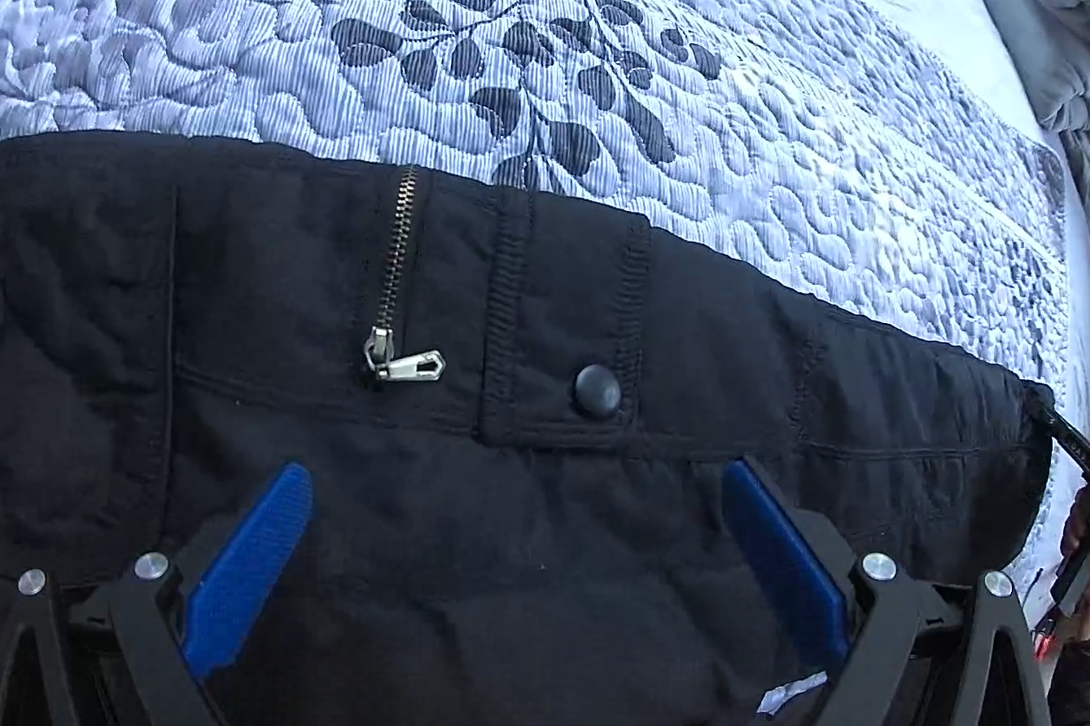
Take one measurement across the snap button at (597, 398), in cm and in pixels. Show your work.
True span ~ 1.9 cm
Edges: (597, 364), (597, 419)
Apparent span = 419 - 364 = 55 px
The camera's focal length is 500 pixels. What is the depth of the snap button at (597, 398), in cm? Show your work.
Distance = focal length * true span / apparent span = 500 * 1.9 / 55 = 17.3 cm
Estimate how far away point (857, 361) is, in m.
0.213
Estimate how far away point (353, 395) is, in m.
0.148
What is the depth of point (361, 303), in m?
0.151
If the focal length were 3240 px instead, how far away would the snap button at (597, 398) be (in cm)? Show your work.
Distance = focal length * true span / apparent span = 3240 * 1.9 / 55 = 111.9 cm
